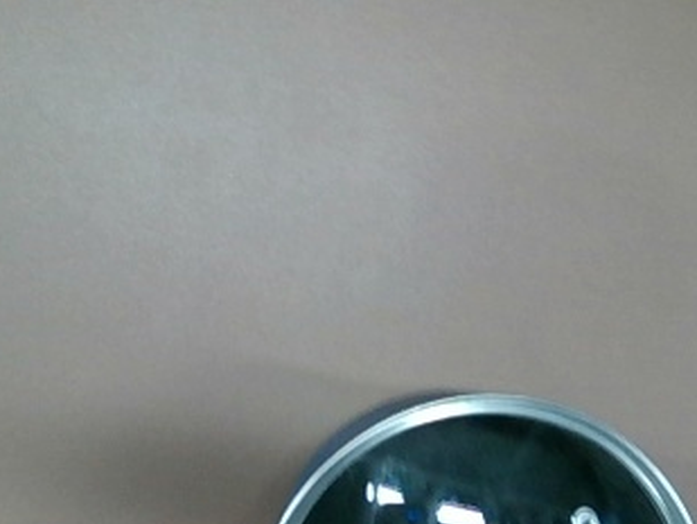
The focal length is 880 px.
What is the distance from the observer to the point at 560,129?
0.408 meters

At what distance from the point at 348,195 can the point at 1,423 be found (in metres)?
0.186

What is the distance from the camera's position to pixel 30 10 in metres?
0.395

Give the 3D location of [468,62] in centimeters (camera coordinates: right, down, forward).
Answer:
(5.4, -8.9, 40.6)

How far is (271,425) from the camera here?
0.394m

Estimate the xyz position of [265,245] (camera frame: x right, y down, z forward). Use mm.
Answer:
(-37, -7, 397)

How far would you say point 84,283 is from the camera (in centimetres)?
39.2

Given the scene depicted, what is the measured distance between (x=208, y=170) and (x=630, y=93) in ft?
0.641

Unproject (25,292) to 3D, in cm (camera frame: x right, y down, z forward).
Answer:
(-14.3, 1.4, 39.0)

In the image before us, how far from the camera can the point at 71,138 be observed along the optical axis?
1.292 ft

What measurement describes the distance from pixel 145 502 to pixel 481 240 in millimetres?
194

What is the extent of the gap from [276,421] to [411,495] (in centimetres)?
7.2

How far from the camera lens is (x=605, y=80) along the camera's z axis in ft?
1.345

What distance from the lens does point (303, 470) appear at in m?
0.393

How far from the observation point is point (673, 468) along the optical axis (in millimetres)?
405

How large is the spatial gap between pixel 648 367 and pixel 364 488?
0.489ft

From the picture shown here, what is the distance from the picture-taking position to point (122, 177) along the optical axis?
15.54 inches

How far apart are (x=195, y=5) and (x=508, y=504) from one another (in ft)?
0.844
